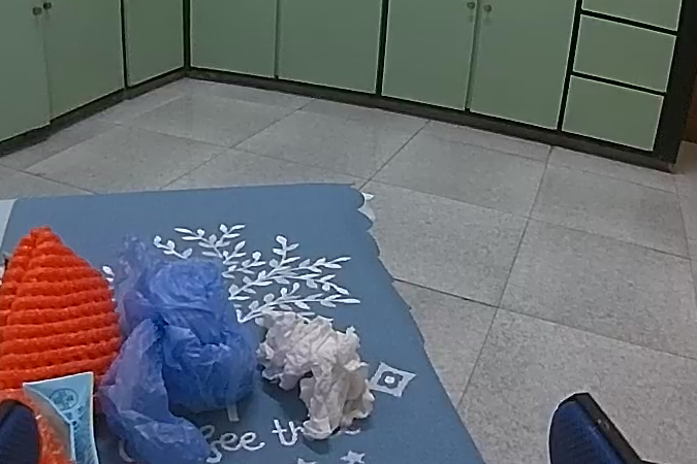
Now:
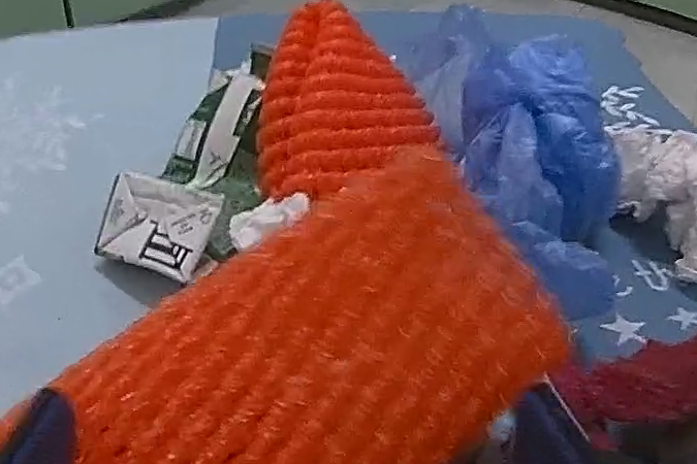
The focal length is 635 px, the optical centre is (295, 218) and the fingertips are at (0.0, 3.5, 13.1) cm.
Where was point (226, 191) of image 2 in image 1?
out of view
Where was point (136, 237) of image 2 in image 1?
out of view
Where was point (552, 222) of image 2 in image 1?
[157, 408]
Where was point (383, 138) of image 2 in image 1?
[66, 341]
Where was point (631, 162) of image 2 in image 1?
[278, 343]
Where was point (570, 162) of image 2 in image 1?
[184, 361]
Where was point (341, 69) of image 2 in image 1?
[39, 292]
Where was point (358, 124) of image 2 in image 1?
[47, 333]
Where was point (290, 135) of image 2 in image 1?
[3, 340]
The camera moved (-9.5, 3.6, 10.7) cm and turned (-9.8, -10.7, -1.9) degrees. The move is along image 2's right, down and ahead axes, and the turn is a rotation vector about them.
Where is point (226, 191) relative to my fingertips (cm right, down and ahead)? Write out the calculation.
Same point in image 1: out of view, so can't triangulate
Estimated depth ≈ 28.2 cm
Right of the camera = (x − centre x) × depth ÷ focal length = (226 − 295) × 28.2 ÷ 635 = -3.1 cm
Down from the camera = (y − centre y) × depth ÷ focal length = (191 − 218) × 28.2 ÷ 635 = -1.2 cm
From the fingertips = (right, down, depth) − fingertips = (-3.1, -1.2, 28.2) − (0.0, 3.5, 13.1) = (-3.1, -4.7, 15.1) cm
If I closed now, would that point be between the fingertips? no
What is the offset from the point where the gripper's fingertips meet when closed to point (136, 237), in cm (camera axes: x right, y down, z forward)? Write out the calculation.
Same point in image 1: out of view, so can't triangulate
Estimated depth ≈ 24.2 cm
Right of the camera = (x − centre x) × depth ÷ focal length = (136 − 295) × 24.2 ÷ 635 = -6.1 cm
Down from the camera = (y − centre y) × depth ÷ focal length = (237 − 218) × 24.2 ÷ 635 = 0.7 cm
From the fingertips = (right, down, depth) − fingertips = (-6.1, 0.7, 24.2) − (0.0, 3.5, 13.1) = (-6.1, -2.8, 11.1) cm
If I closed now, would that point be between the fingertips? no
